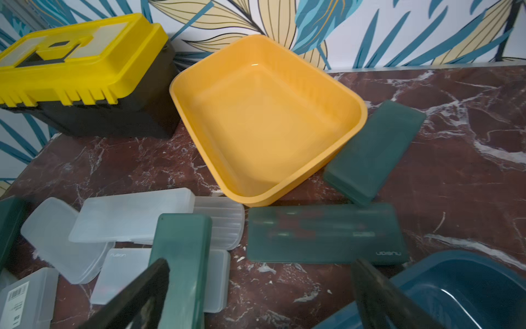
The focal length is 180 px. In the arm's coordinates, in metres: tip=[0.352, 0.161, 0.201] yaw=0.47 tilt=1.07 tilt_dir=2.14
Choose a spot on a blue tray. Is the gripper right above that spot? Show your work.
Blue tray: at (470, 292)
Spot straight below the gripper: (283, 286)
Error right in the picture ≈ 0.201 m
Error up in the picture ≈ -0.006 m
Picture right, in the arm's axes = (cos(yaw), sin(yaw)) = (cos(0.47), sin(0.47)) = (0.892, 0.453)
Picture up, in the arm's axes = (-sin(yaw), cos(yaw)) = (-0.453, 0.892)
Move = error right * picture right + error up * picture up = 0.201 * (0.892, 0.453) + (-0.006) * (-0.453, 0.892) = (0.182, 0.086) m
Target = tip + move = (0.352, 0.161) + (0.182, 0.086) = (0.534, 0.247) m
Distance to move = sqrt(0.182^2 + 0.086^2) = 0.201 m
Lined up (within 0.02 m)? 0.201 >= 0.02, so no
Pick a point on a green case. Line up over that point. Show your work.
Green case: at (359, 169)
Spot straight below the gripper: (283, 286)
Error right in the picture ≈ 0.115 m
Error up in the picture ≈ 0.125 m
Picture right, in the arm's axes = (cos(yaw), sin(yaw)) = (cos(0.47), sin(0.47)) = (0.892, 0.453)
Picture up, in the arm's axes = (-sin(yaw), cos(yaw)) = (-0.453, 0.892)
Move = error right * picture right + error up * picture up = 0.115 * (0.892, 0.453) + 0.125 * (-0.453, 0.892) = (0.046, 0.164) m
Target = tip + move = (0.352, 0.161) + (0.046, 0.164) = (0.398, 0.325) m
Distance to move = sqrt(0.046^2 + 0.164^2) = 0.170 m
Lined up already (within 0.02 m)? 0.170 >= 0.02, so no
